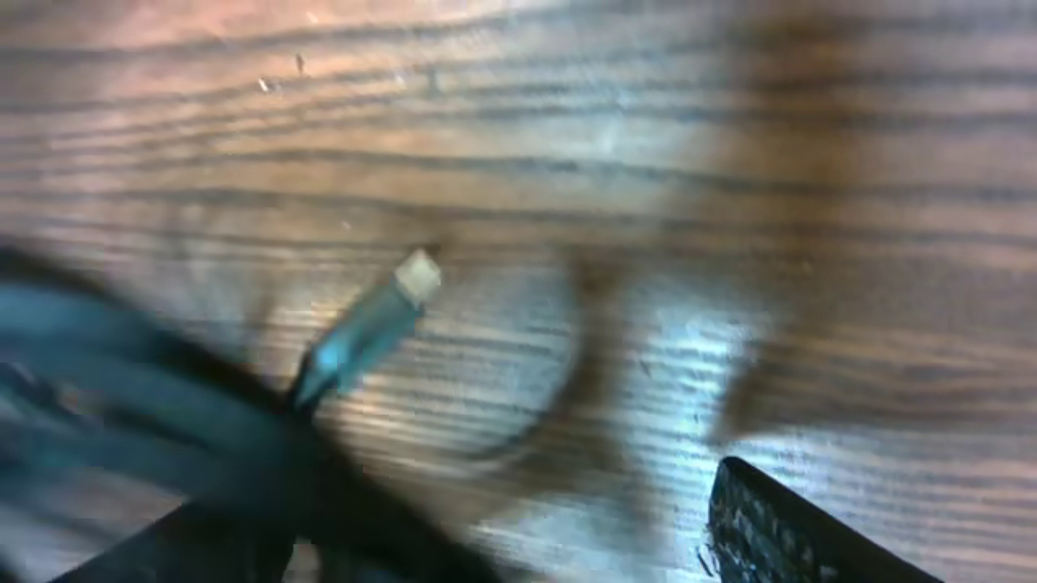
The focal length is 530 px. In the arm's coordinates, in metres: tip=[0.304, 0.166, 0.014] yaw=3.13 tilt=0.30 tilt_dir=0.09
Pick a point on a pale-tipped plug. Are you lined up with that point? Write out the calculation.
Pale-tipped plug: pixel (376, 329)
Where the gripper would land: (546, 401)
Error right in the image ≈ -0.041 m
Error up in the image ≈ 0.011 m
Image right, in the arm's axes = (cos(yaw), sin(yaw)) = (cos(3.13), sin(3.13)) = (-1.000, 0.012)
Image up, in the arm's axes = (-sin(yaw), cos(yaw)) = (-0.012, -1.000)
Move = error right × image right + error up × image up = -0.041 × (-1.000, 0.012) + 0.011 × (-0.012, -1.000) = (0.041, -0.011) m
Target = tip + move = (0.304, 0.166) + (0.041, -0.011) = (0.345, 0.155) m
Length of the move = √(0.041² + (-0.011)²) = 0.042 m
Lined up (within 0.02 m)? 0.042 ≥ 0.02, so no
